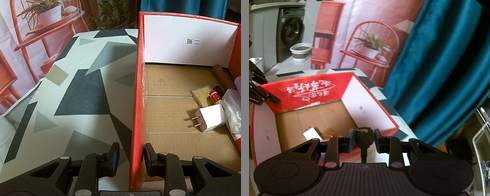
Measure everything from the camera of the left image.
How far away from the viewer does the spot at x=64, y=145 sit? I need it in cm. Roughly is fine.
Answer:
26 cm.
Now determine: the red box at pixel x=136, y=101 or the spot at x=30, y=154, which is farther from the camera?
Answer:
The spot at x=30, y=154.
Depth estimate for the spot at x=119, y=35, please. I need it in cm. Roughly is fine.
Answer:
50 cm.
